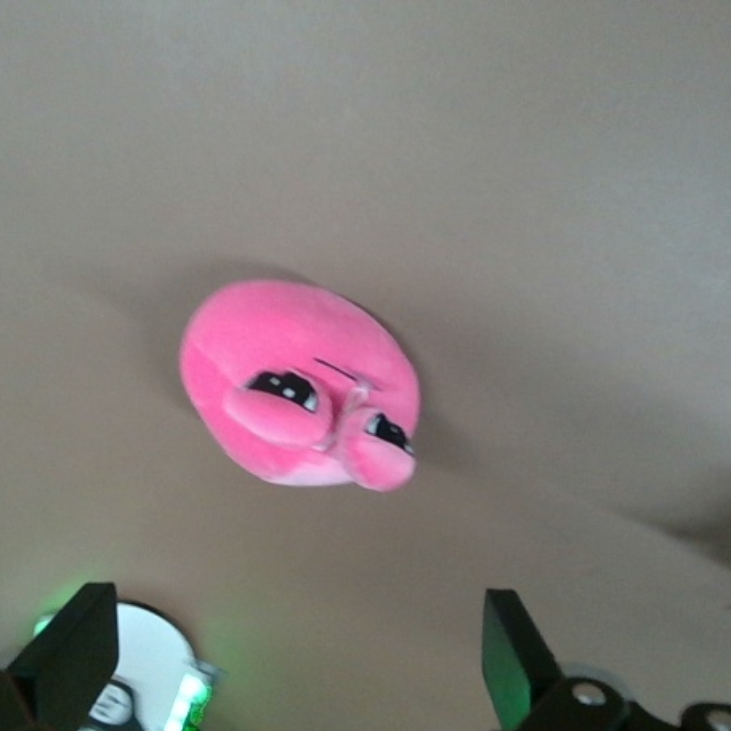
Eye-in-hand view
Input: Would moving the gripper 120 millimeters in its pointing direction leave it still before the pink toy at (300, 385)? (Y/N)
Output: Y.
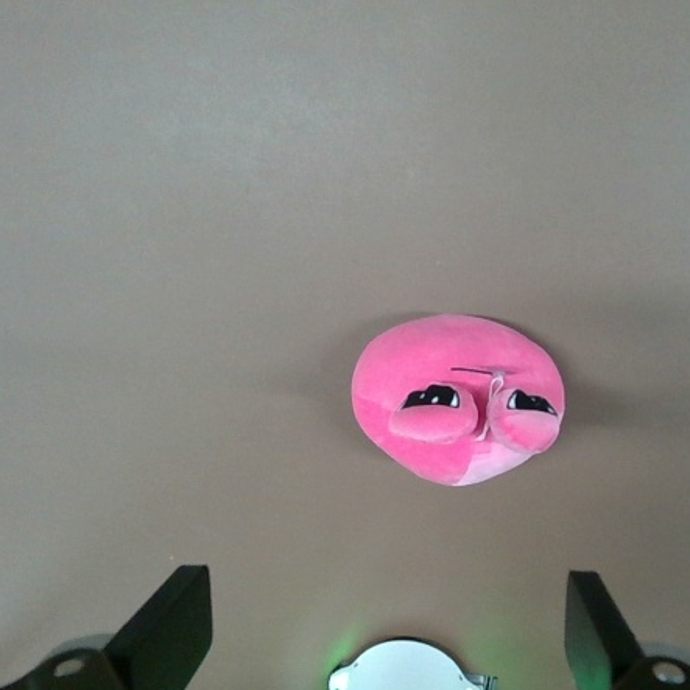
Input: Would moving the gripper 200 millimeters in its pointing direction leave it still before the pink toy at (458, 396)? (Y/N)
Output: Y.
